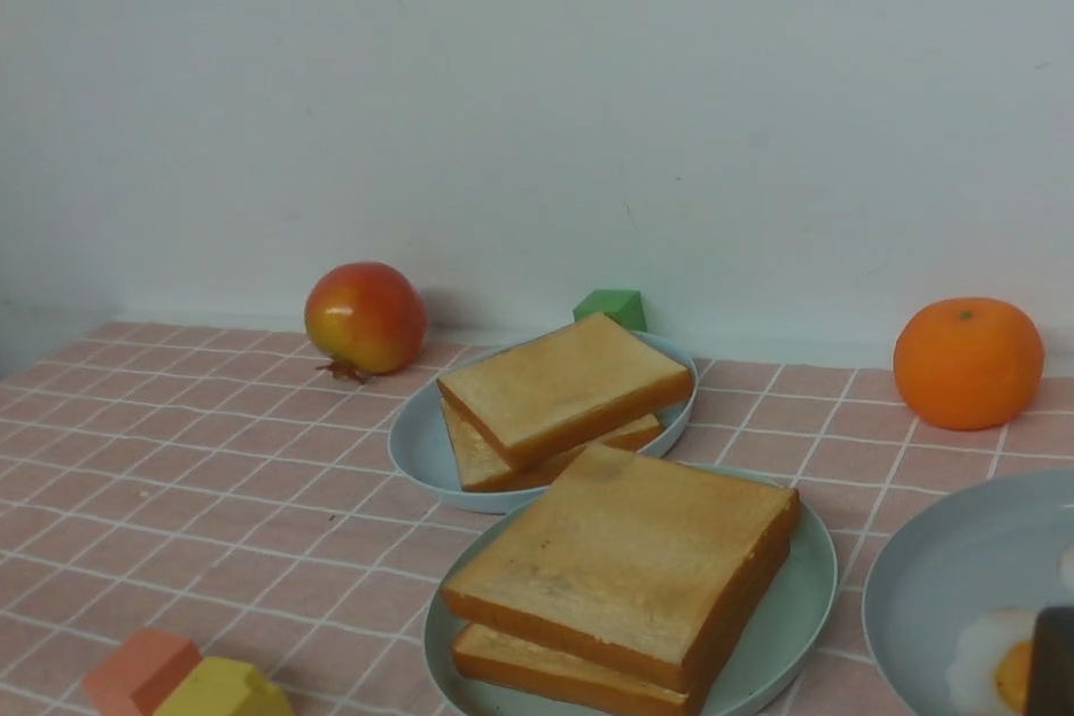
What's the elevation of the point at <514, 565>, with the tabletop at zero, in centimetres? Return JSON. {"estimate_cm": 4.8}
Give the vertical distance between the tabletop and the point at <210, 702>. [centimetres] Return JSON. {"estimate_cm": 3.6}
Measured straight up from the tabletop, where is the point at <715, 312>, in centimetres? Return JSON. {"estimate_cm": 1.9}
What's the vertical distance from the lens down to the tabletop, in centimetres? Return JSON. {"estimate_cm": 31.6}
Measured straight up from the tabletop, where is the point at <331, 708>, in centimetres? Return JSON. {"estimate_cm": 0.0}
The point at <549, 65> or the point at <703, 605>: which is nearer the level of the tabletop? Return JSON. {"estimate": "point at <703, 605>"}
